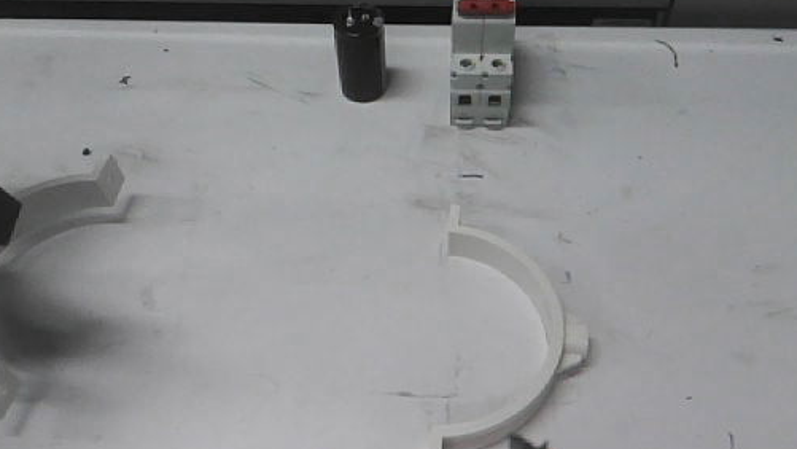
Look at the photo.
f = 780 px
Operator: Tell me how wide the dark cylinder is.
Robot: 2.8 cm
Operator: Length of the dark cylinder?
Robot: 5.6 cm
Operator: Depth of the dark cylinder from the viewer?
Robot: 45.8 cm
